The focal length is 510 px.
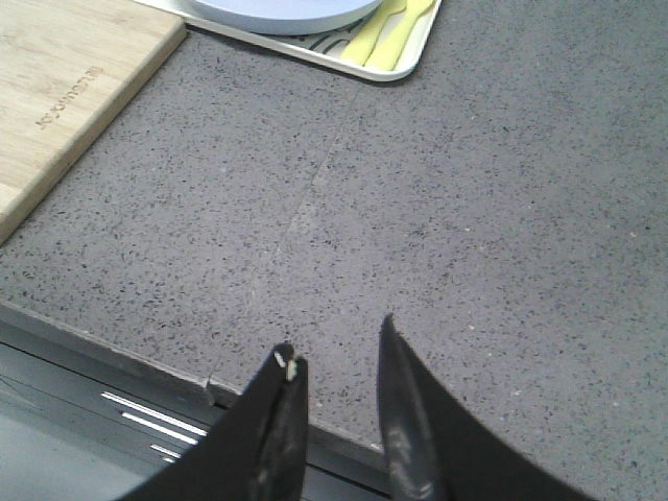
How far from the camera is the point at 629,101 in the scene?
0.453 metres

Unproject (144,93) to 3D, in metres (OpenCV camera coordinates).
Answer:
(-0.144, -0.112, 0.400)

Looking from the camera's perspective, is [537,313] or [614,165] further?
[614,165]

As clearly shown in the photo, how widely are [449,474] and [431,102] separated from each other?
394 millimetres

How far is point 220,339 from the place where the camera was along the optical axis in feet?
0.974

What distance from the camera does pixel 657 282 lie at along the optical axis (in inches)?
13.69

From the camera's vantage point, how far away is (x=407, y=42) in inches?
18.10

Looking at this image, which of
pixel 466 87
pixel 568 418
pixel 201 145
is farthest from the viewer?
pixel 466 87

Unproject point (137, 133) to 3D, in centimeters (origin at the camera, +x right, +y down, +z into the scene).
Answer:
(-14.1, -7.7, 37.7)

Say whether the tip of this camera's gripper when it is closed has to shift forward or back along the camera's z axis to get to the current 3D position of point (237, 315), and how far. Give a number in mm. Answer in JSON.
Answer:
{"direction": "forward", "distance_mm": 189}

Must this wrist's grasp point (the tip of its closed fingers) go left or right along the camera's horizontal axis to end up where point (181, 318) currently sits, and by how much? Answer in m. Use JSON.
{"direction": "left", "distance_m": 0.090}

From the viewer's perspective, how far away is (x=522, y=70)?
46.3 centimetres

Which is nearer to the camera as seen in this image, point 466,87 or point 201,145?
point 201,145

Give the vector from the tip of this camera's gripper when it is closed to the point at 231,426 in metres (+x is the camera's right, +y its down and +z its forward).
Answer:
(-0.018, -0.003, -0.037)

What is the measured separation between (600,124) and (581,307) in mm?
183

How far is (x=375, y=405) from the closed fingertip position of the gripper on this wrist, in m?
0.180

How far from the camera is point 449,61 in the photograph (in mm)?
460

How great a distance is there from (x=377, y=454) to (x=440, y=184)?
0.639ft

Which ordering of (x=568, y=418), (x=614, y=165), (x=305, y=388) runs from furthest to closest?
1. (x=614, y=165)
2. (x=568, y=418)
3. (x=305, y=388)

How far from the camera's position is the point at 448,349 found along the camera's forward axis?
307mm

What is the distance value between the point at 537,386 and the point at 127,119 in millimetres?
332

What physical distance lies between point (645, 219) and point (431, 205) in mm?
158

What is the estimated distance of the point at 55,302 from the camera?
0.985ft

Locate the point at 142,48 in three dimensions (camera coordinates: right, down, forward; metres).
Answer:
(-0.147, -0.148, 0.405)

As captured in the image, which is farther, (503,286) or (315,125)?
(315,125)

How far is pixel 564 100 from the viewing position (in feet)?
1.460

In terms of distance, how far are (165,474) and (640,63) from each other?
558 millimetres
